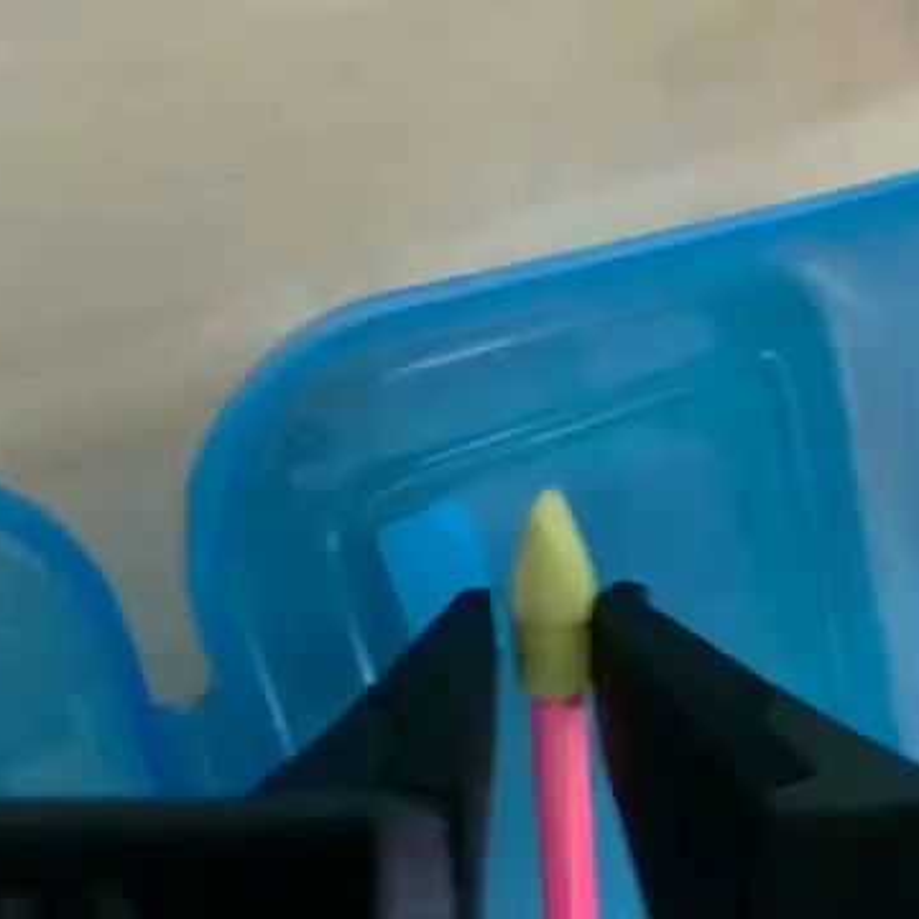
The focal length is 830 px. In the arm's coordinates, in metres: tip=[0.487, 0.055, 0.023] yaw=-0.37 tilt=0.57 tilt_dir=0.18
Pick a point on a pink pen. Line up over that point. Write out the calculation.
Pink pen: at (557, 769)
Going straight down, the gripper lands at: (532, 613)
Gap right in the image: about -0.001 m
Gap up in the image: about -0.019 m
Image right, in the arm's axes = (cos(yaw), sin(yaw)) = (cos(-0.37), sin(-0.37)) = (0.932, -0.362)
Image up, in the arm's axes = (-sin(yaw), cos(yaw)) = (0.362, 0.932)
Move = gap right * image right + gap up * image up = -0.001 * (0.932, -0.362) + (-0.019) * (0.362, 0.932) = (-0.008, -0.017) m
Target = tip + move = (0.487, 0.055) + (-0.008, -0.017) = (0.479, 0.038) m
Distance to move = sqrt((-0.008)^2 + (-0.017)^2) = 0.019 m
Lined up already (within 0.02 m)? 0.019 < 0.02, so yes
